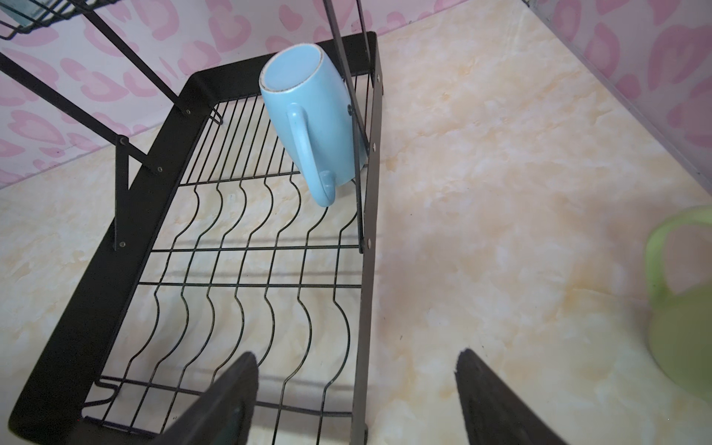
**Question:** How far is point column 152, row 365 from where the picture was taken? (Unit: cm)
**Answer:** Roughly 25.5 cm.

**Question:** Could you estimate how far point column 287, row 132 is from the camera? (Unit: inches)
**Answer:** The camera is 8.6 in from point column 287, row 132.

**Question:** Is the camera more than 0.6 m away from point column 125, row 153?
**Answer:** No

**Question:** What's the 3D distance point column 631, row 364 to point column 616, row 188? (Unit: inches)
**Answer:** 5.5 in

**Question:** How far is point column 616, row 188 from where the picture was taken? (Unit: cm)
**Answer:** It's about 22.7 cm away.

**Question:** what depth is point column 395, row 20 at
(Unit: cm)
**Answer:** Roughly 42.7 cm from the viewpoint.

